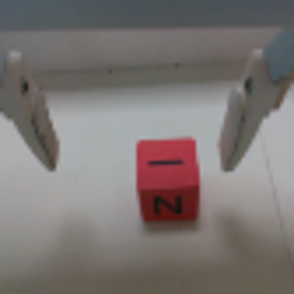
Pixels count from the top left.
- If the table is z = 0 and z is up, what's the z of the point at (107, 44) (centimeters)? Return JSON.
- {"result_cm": 2.4}
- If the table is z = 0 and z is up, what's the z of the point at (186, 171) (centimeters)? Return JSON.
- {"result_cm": 3.6}
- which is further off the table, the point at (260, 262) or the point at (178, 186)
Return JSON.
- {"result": "point at (178, 186)"}
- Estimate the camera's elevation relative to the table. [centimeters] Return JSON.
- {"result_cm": 20.4}
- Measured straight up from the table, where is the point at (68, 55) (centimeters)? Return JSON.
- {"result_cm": 1.6}
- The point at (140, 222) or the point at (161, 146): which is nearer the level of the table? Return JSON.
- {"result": "point at (140, 222)"}
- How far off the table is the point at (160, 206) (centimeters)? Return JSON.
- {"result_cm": 1.8}
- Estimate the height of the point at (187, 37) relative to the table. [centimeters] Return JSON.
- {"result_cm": 2.6}
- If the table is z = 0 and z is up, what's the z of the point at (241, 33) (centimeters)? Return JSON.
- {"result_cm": 2.5}
